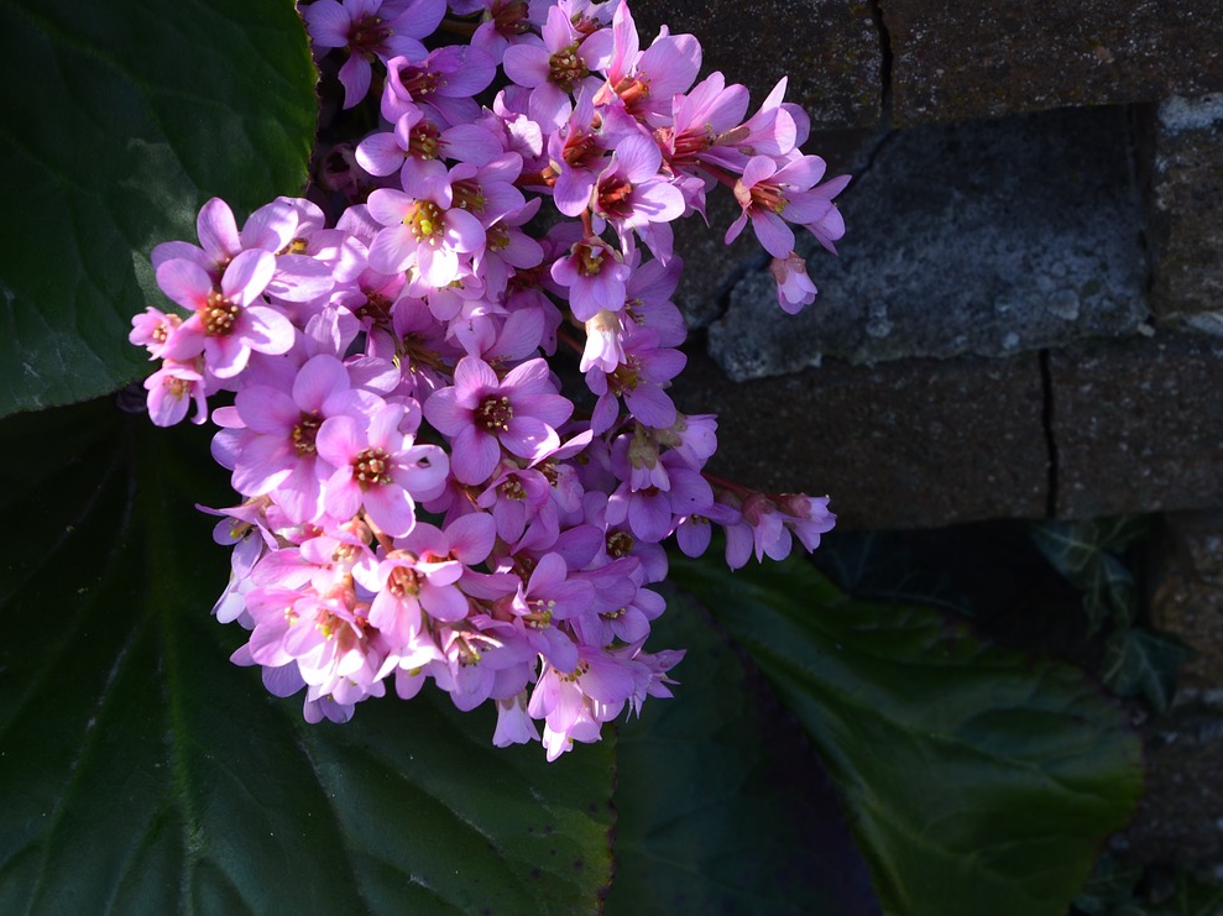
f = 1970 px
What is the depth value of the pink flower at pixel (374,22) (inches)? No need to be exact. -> 14 inches.
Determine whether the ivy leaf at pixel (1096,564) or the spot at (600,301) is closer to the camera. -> The spot at (600,301).
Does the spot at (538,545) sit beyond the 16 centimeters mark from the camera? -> Yes.
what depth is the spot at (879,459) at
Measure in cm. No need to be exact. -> 48 centimeters.
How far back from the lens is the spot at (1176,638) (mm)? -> 523 millimeters.
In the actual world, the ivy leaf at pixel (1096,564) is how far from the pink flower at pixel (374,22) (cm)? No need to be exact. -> 25 centimeters.
